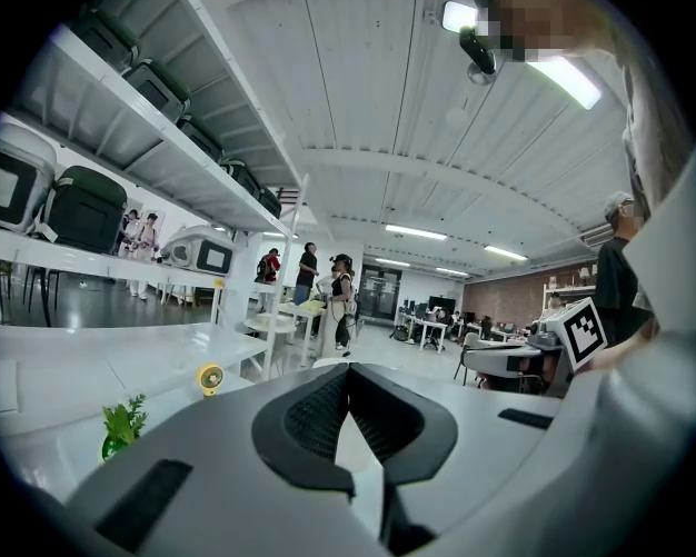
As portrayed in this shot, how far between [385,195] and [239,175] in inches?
104.30

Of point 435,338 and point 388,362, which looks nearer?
point 388,362

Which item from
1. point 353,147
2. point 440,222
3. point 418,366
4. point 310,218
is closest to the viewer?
point 353,147

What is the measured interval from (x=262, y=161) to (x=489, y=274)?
21.604 feet

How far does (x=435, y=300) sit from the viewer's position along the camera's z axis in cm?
471.6

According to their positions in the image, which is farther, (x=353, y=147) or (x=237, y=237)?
(x=353, y=147)

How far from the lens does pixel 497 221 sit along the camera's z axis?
2.567 metres

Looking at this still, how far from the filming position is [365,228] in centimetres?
421.8

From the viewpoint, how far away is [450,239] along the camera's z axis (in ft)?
12.409

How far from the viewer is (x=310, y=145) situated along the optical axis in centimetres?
193.0

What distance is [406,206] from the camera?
119.01 inches

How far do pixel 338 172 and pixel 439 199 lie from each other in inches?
70.50

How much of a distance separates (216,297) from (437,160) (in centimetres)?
293.7

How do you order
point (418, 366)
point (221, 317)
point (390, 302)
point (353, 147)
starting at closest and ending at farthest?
point (221, 317) → point (353, 147) → point (418, 366) → point (390, 302)

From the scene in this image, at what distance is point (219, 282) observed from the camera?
2.061 feet

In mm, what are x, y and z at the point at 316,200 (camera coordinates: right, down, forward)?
(-633, -1564, 3139)

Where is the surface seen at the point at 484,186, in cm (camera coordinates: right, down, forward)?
(189.0, -127.8, 176.6)

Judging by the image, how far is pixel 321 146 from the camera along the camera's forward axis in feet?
6.345

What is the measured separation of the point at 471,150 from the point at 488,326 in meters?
4.022

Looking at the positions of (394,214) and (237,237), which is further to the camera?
(394,214)

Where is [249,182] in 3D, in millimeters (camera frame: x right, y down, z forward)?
(-567, -554, 805)

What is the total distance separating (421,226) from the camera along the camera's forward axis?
363.5 cm

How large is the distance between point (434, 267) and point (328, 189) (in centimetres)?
378.9
